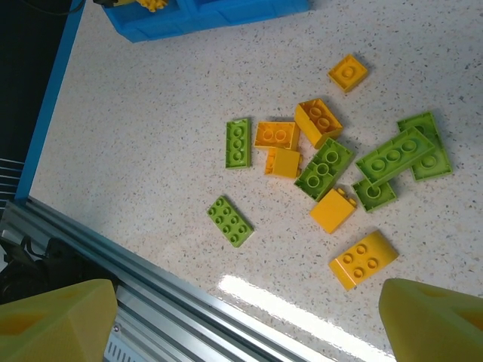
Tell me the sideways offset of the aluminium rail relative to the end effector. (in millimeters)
137 mm left.
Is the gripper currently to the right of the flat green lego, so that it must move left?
Yes.
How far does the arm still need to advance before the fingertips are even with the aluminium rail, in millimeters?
261 mm.
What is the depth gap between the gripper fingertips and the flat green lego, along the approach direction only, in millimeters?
243 mm.
